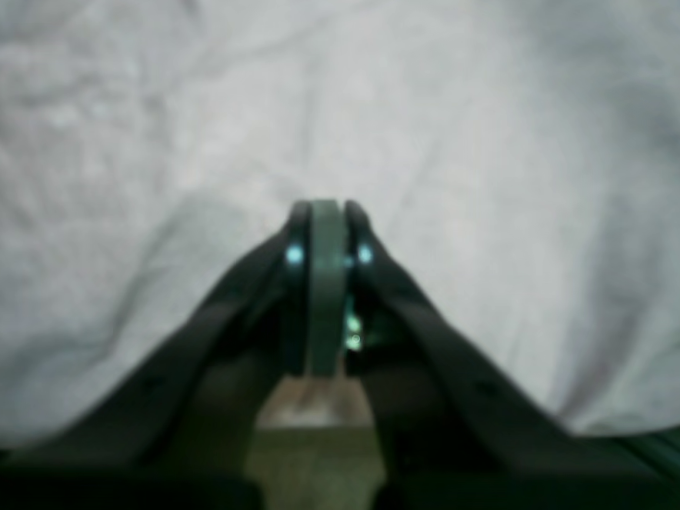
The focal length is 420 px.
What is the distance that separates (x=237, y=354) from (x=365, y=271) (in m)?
0.033

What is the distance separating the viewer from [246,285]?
0.087 meters

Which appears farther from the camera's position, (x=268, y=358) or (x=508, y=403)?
(x=268, y=358)

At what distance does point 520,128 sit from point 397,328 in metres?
0.154

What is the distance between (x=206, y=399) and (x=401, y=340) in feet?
0.118

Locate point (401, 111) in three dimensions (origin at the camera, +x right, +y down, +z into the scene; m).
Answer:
(0.027, -0.064, 0.188)

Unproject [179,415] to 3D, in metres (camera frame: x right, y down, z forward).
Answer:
(-0.022, 0.022, 0.056)

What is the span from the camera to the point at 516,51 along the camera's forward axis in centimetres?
19.1

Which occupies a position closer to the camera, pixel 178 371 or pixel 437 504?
pixel 437 504

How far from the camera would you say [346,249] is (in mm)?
99

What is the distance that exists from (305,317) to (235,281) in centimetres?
2.0

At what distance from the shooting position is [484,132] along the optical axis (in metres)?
0.194

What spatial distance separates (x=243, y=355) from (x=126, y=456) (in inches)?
1.22

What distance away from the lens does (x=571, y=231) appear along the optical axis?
0.201 metres

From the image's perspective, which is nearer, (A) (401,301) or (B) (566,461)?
(B) (566,461)

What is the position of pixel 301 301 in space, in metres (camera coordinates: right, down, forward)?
(-0.009, 0.011, 0.098)

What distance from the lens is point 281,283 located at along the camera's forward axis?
0.093 m

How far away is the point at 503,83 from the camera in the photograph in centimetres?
19.2

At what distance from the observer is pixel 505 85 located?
192 mm

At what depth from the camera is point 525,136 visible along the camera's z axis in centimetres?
19.6

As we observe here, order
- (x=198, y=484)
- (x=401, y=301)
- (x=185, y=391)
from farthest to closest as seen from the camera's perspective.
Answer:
(x=401, y=301), (x=185, y=391), (x=198, y=484)

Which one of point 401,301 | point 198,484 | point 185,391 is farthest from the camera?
point 401,301
